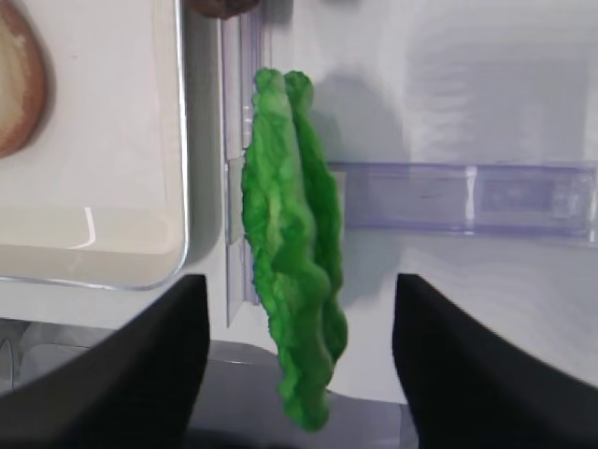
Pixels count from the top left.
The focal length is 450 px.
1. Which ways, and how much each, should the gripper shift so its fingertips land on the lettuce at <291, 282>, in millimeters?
Left by 2 millimeters / up by 12 millimeters / back by 8 millimeters
